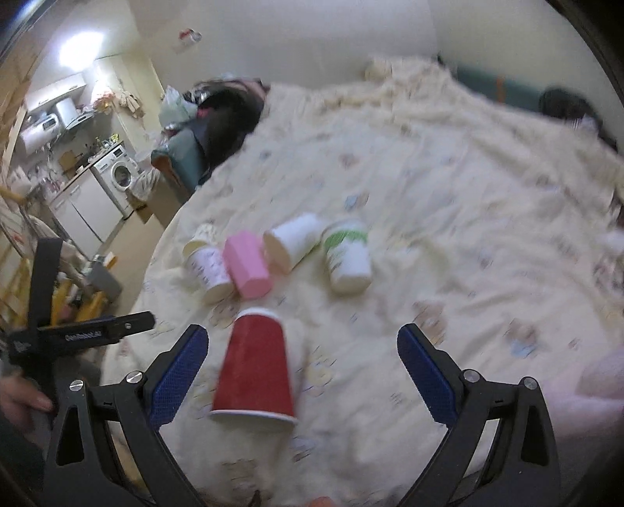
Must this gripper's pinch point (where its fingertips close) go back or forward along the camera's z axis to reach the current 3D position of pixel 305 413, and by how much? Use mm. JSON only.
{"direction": "forward", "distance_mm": 93}

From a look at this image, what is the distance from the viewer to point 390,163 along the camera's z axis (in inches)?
19.75

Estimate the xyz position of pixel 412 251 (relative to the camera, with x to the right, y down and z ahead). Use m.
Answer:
(0.172, -0.013, 0.346)

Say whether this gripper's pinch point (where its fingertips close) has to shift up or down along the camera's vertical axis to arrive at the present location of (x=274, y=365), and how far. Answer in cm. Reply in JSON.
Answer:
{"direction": "down", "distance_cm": 6.8}

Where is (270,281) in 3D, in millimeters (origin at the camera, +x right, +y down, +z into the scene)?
(-48, 33, 352)

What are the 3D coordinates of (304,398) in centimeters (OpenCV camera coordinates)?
(0.2, 15.4, 23.4)

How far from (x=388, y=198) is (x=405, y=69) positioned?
1.136 metres

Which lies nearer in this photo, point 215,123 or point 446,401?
point 446,401

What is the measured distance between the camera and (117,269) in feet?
5.145

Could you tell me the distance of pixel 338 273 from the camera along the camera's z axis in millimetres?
306

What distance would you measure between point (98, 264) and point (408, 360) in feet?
5.692

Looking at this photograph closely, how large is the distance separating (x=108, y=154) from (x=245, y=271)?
296.4cm

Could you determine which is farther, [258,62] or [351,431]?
[258,62]

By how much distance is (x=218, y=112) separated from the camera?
34.48 inches

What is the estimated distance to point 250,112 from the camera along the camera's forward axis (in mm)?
1075

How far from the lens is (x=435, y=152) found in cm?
49.5

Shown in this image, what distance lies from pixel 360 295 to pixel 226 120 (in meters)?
1.001

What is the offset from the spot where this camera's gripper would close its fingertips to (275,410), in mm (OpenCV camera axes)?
(-25, 99, 55)

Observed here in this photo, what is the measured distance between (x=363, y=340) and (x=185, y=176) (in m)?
0.663

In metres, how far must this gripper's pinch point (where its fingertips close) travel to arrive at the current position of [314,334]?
0.172

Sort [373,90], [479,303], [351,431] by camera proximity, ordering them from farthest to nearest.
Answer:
1. [373,90]
2. [479,303]
3. [351,431]

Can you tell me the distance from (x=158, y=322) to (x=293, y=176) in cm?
45.3

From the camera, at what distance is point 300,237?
14.19 inches

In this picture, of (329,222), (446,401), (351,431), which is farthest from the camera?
(329,222)

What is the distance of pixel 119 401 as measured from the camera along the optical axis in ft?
0.167

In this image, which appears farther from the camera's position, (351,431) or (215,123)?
(215,123)

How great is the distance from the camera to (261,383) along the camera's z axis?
20.0 centimetres
